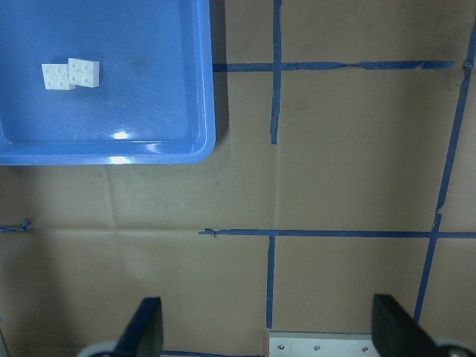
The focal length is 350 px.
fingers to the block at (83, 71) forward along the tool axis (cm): 30
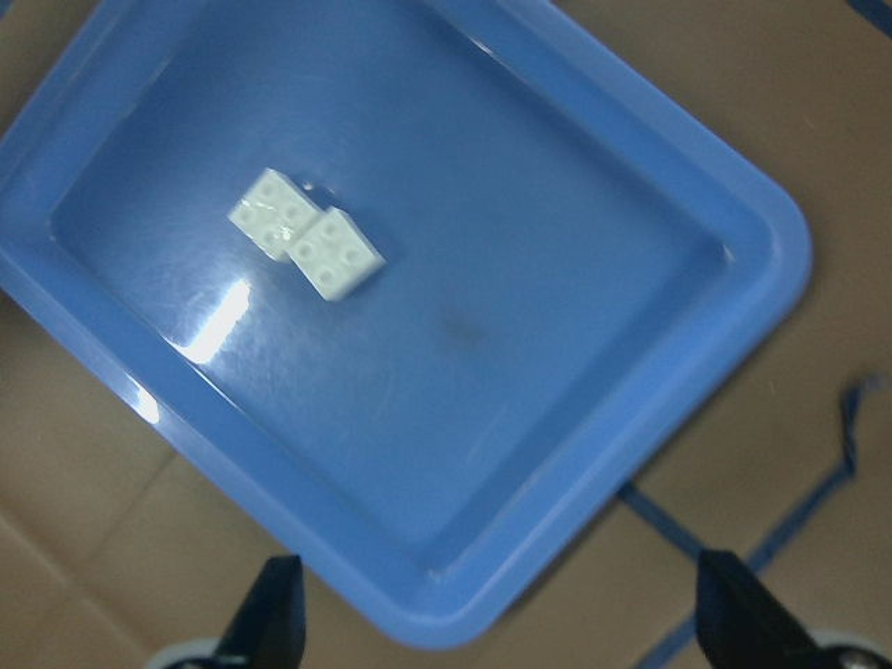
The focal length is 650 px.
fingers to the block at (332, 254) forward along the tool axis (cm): 16
